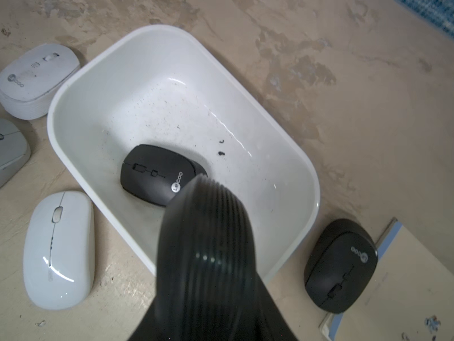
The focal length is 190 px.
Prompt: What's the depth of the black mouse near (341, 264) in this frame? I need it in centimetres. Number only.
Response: 20.6

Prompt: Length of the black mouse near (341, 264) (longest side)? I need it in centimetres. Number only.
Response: 9.6

